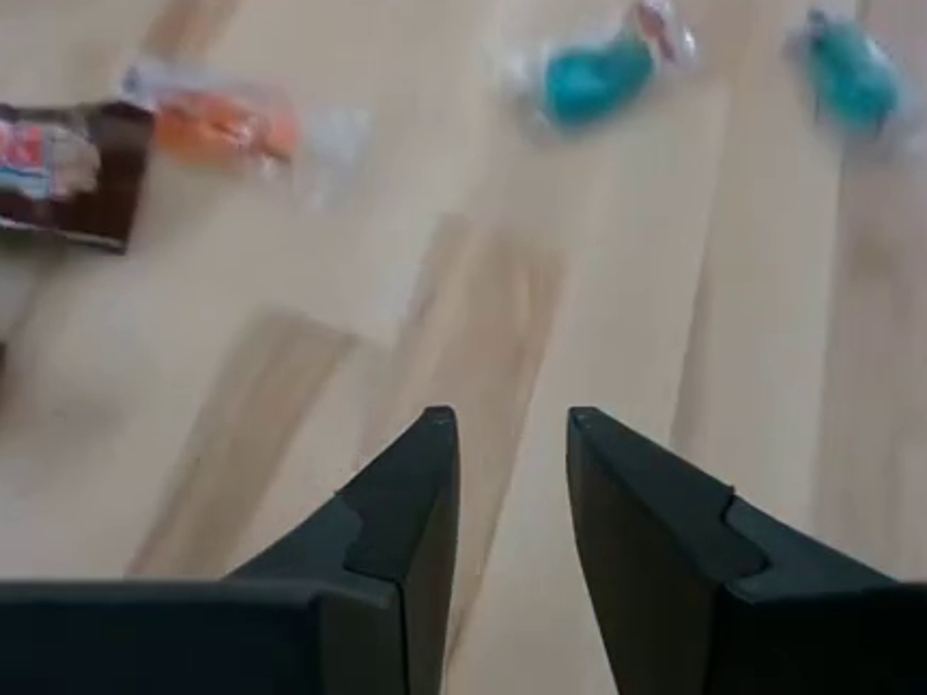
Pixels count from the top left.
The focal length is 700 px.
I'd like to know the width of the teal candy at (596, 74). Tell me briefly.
The teal candy at (596, 74) is roughly 1.0 inches across.
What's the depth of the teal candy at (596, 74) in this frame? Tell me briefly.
From the viewpoint of this photo, the teal candy at (596, 74) is 9.4 inches away.
